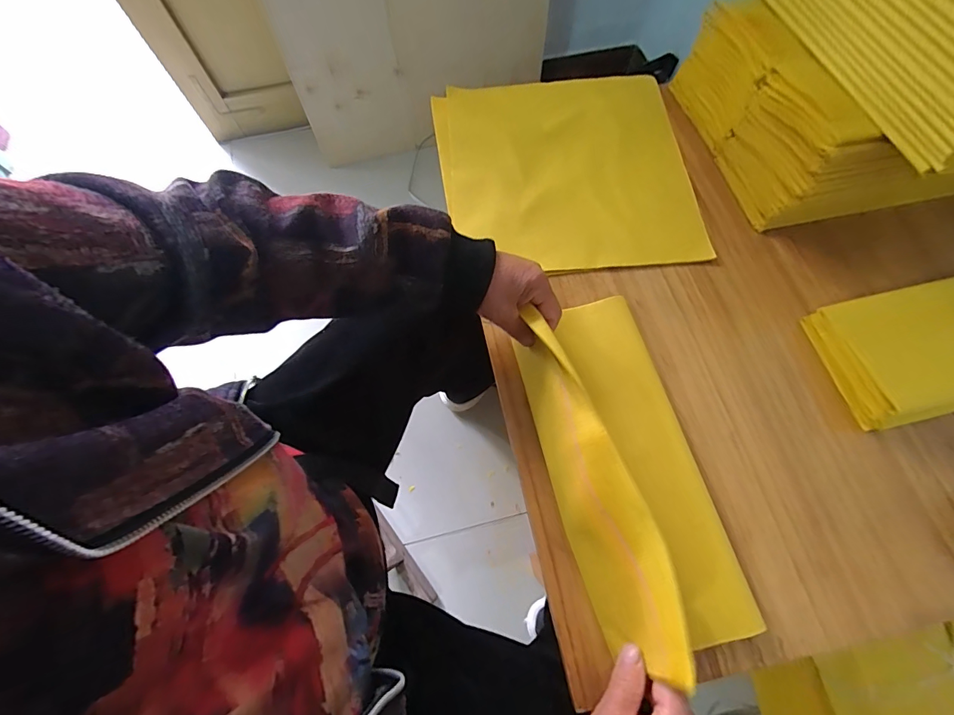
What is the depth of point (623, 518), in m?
0.311
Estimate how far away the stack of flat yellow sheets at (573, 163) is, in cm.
52.3
